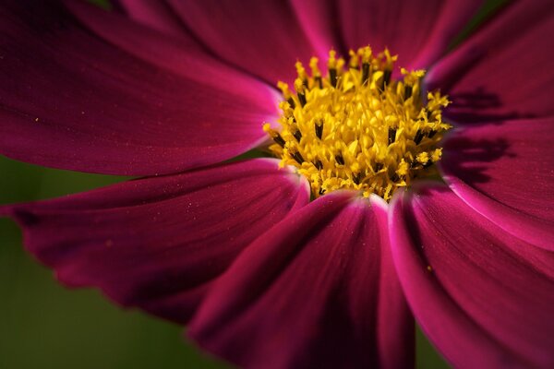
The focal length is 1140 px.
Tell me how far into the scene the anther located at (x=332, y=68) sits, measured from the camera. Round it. 10 cm.
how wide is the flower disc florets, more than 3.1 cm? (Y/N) N.
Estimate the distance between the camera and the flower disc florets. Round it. 9 cm.
